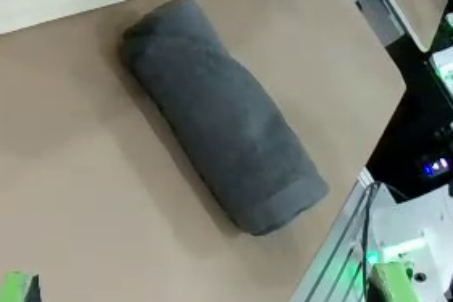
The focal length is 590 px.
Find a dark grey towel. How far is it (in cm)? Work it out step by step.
Location: (250, 159)
Edges: (152, 13), (290, 219)
Span in the image = sqrt((290 - 152)^2 + (219 - 13)^2) = 248 px
True span: about 20.3 cm
Distance from the camera = focal length * true span / span in the image = 590 * 20.3 / 248 = 48.3 cm
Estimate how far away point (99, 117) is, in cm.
45.5
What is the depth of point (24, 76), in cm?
41.8
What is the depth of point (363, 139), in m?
0.81
